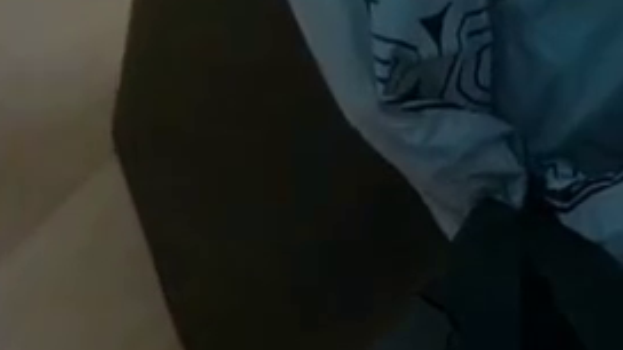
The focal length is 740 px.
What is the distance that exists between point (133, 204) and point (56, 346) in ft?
0.166

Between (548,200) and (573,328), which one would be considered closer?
(573,328)

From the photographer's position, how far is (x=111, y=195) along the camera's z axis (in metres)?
0.265

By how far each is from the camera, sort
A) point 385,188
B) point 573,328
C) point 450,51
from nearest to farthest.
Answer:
point 573,328 → point 450,51 → point 385,188

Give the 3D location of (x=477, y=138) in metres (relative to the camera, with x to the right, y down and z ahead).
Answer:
(0.023, -0.005, 0.099)

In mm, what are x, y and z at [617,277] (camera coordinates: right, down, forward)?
(32, 11, 76)

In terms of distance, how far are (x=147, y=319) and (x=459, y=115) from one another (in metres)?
0.170

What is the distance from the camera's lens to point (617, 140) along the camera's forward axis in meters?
0.101

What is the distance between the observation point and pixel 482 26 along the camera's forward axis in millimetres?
101

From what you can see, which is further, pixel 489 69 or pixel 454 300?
pixel 489 69

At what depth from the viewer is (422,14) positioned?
9.9cm

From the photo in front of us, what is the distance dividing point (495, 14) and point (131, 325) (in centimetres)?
17.5

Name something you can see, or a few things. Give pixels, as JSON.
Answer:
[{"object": "black plastic bin", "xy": [250, 195]}]

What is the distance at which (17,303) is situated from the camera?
9.25 inches

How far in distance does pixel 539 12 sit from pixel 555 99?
0.013 m

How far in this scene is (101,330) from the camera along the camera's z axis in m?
0.240

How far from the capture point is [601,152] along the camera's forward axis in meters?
0.102

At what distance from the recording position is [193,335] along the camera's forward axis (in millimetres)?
235
